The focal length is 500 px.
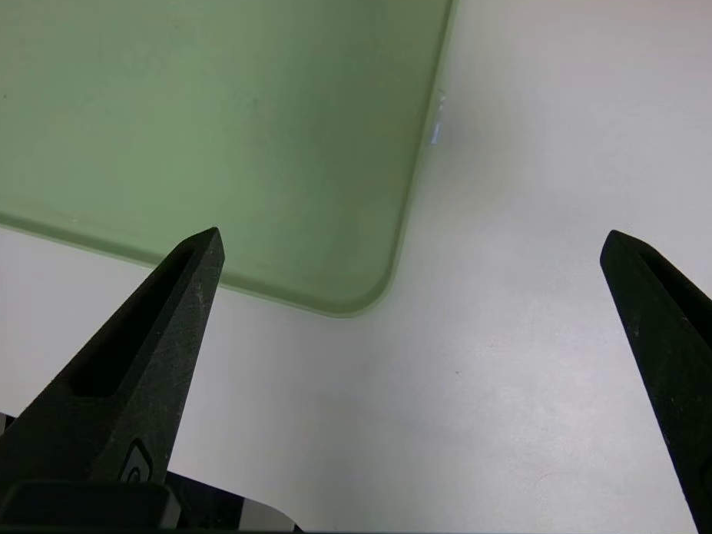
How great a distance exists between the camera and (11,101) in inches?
13.56

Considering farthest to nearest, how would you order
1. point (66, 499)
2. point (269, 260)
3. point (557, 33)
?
point (269, 260) > point (557, 33) > point (66, 499)

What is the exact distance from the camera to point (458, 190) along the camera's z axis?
287 mm

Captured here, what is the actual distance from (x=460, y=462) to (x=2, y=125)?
1.248ft

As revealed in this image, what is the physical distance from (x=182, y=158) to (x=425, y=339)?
0.191 metres

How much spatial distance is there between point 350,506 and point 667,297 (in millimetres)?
281

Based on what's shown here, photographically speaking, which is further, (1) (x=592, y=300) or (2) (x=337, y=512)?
(2) (x=337, y=512)

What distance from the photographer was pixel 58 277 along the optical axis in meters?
0.353

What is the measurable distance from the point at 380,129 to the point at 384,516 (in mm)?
242

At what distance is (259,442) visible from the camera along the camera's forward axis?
33.1cm

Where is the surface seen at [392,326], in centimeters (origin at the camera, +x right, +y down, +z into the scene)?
(2.2, 3.7, 30.4)

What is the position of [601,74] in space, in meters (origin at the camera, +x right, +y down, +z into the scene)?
(0.133, -0.104, 0.265)

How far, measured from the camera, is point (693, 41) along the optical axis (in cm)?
25.4

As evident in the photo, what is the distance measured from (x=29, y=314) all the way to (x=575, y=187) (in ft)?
1.232

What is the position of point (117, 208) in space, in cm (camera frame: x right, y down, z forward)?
(-15.8, -3.9, 33.5)

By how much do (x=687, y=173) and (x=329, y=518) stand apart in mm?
298

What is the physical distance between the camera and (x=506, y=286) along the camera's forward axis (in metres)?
0.287

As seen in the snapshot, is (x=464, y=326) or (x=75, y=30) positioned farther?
(x=75, y=30)

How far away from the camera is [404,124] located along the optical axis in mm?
289

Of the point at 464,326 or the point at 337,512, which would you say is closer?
the point at 464,326

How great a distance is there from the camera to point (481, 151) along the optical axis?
11.13 inches

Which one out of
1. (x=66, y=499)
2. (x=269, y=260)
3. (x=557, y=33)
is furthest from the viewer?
(x=269, y=260)

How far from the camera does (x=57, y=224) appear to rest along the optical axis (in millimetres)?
346
